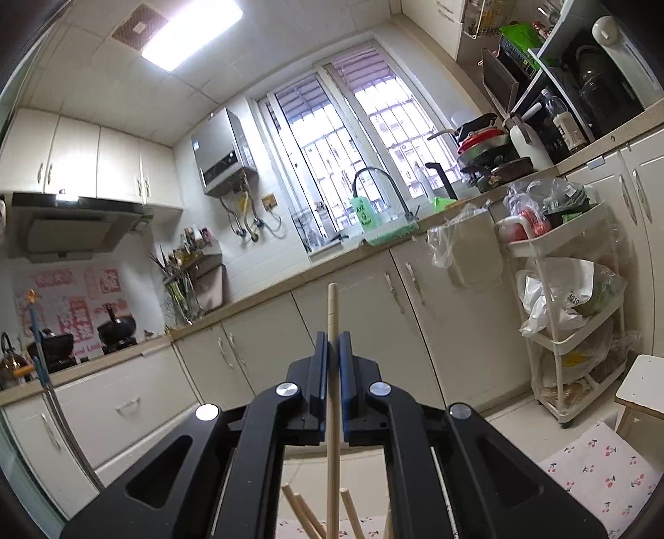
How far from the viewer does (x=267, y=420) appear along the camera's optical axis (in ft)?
0.209

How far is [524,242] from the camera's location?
0.501 meters

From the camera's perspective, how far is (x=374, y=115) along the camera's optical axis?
1.410m

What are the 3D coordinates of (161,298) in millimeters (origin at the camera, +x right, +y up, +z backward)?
(-1300, -157, -1601)

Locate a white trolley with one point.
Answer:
(577, 336)

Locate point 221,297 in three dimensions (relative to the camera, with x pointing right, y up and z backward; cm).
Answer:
(-71.2, -12.4, -150.3)

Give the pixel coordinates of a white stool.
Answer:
(639,386)

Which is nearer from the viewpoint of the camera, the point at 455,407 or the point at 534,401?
the point at 455,407

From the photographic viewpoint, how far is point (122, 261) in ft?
4.550

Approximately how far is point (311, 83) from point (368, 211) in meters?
1.162

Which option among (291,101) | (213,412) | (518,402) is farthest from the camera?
(291,101)

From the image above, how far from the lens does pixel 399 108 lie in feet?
4.486

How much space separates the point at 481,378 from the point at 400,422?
913 millimetres

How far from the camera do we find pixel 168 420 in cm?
86.2

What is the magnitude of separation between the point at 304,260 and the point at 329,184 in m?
0.493

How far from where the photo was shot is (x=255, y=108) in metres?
1.572

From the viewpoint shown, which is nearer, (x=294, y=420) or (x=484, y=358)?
(x=294, y=420)

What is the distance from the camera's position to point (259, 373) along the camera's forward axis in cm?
97.9

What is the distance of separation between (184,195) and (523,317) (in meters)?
2.168
